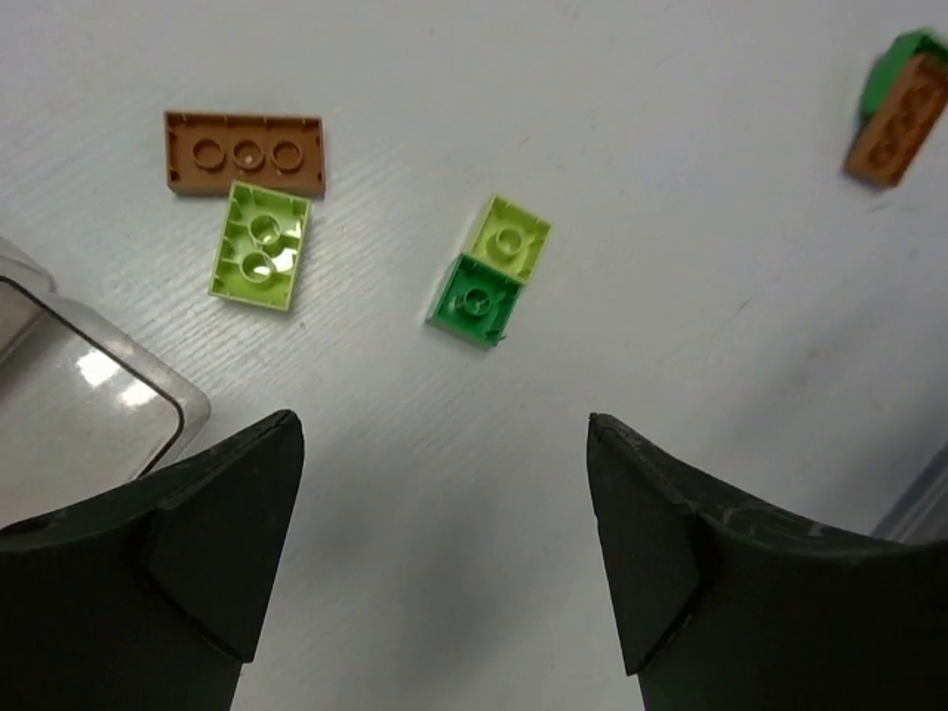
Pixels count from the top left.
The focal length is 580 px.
Suppose a toy car drives from the green brick at (264, 228) straight to the photo's right side. Does it have to cross the middle of the photo? -> yes
If the photo were rotated 360 degrees, which side would the green brick at (264, 228) end up on, right or left? -> left
Pushing the orange lego at (215, 148) from its left side in the image, would it travel toward the middle or the edge of the photo? -> the middle
